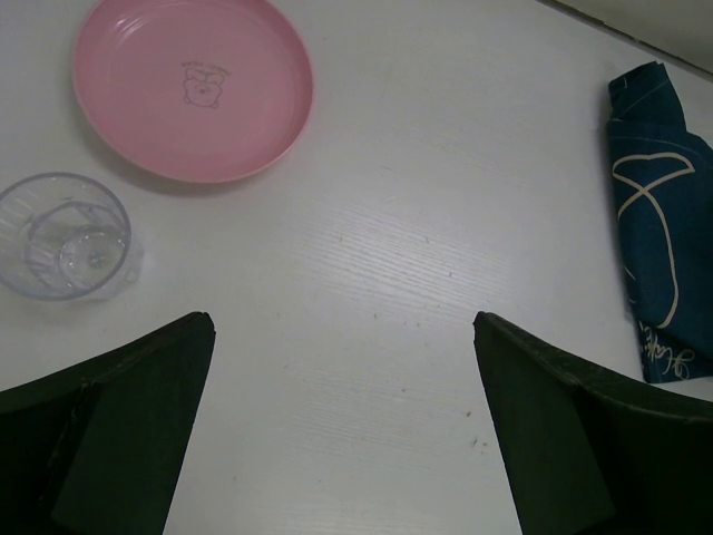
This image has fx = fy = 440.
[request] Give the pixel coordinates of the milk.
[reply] I don't see any milk in this image.
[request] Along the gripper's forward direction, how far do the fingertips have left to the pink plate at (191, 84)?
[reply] Something like 304 mm.
